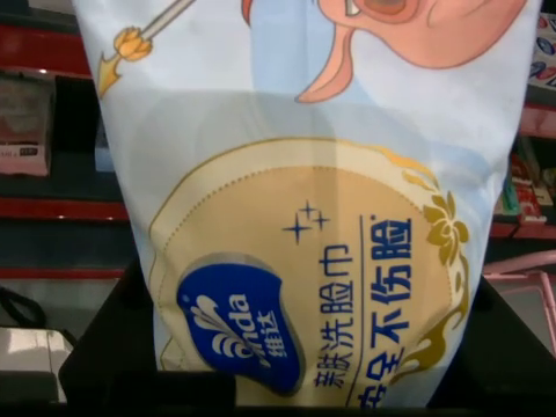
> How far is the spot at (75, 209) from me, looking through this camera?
Approx. 0.691 m.
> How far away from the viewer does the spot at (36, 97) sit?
Approx. 0.679 m.
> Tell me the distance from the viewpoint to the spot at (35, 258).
Approx. 0.966 m.
